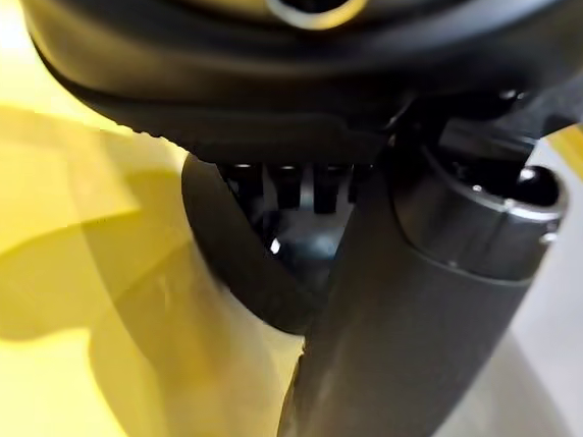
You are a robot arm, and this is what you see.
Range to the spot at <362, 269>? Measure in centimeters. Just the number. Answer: 6.2
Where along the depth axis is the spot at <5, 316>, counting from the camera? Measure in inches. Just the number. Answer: 3.4
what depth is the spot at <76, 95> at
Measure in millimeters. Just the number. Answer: 63
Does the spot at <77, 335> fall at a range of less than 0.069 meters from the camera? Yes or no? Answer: No
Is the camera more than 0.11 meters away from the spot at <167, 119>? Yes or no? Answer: No
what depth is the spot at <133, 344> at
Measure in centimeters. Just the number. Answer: 10.3
